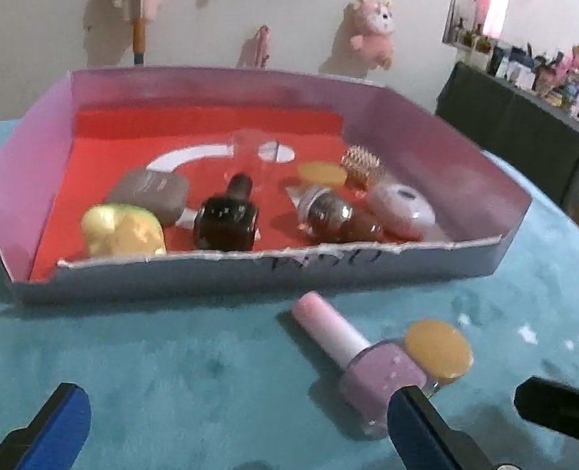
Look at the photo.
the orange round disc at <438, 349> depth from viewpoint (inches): 7.1
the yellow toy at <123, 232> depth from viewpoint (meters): 0.159
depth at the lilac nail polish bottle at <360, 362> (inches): 6.4
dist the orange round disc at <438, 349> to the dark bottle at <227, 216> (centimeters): 13.4
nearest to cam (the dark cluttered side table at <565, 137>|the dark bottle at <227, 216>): dark bottle
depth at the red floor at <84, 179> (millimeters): 270
